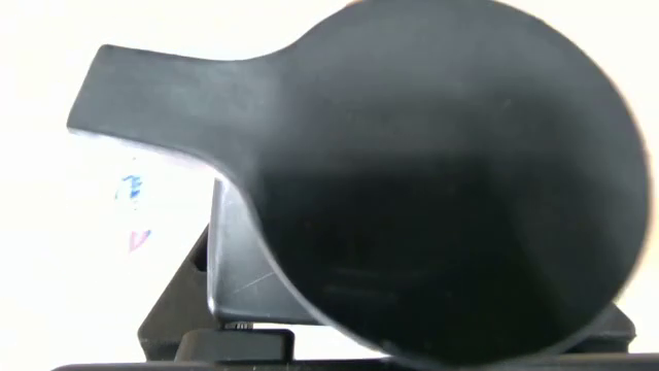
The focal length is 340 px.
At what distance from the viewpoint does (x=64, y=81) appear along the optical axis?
277mm

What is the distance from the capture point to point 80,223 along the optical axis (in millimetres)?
266

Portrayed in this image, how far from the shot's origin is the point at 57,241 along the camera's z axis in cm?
26.5

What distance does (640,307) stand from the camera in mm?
252

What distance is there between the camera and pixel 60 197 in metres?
0.269
